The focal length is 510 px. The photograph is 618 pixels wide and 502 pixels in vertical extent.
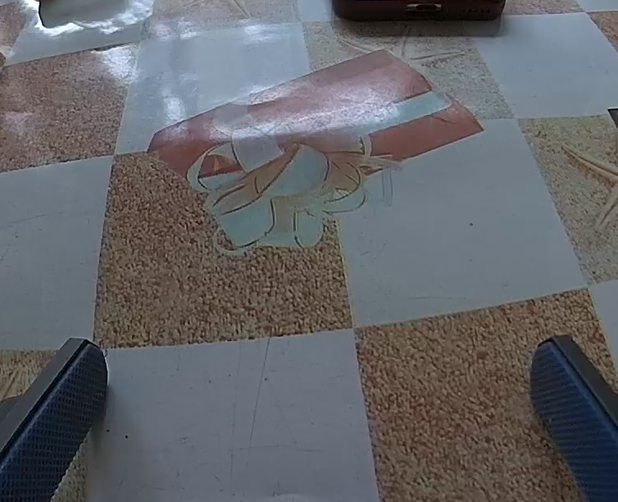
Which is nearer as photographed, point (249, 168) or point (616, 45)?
point (249, 168)

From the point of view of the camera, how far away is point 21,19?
201 mm

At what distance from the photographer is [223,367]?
0.12 metres

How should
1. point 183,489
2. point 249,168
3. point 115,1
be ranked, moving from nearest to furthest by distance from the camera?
point 183,489, point 249,168, point 115,1

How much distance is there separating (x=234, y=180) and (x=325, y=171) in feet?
0.09

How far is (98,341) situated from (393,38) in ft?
0.49

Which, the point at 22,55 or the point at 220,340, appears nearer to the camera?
the point at 220,340

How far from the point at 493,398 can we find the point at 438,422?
0.58 inches

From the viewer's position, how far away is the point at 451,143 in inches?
5.94

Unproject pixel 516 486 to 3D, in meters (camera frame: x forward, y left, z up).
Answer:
(0.099, -0.047, -0.055)

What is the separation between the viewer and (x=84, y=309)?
12.4 cm

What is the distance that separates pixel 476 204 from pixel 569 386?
6.3 cm

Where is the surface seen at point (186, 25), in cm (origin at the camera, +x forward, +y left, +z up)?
(18.7, 5.1, 9.1)

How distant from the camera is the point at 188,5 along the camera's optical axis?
195 millimetres

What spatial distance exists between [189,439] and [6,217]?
9.2cm

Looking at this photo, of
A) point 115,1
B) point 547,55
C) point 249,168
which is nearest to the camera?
point 249,168

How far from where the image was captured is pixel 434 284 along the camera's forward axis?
4.99 inches

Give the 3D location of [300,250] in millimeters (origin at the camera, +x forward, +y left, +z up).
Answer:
(133, 2, 0)

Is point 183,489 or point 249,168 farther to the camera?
point 249,168

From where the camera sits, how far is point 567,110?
15.8 cm

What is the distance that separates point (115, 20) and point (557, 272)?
0.20 meters

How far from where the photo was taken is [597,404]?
0.08 metres

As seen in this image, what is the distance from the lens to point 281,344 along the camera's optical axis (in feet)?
0.39
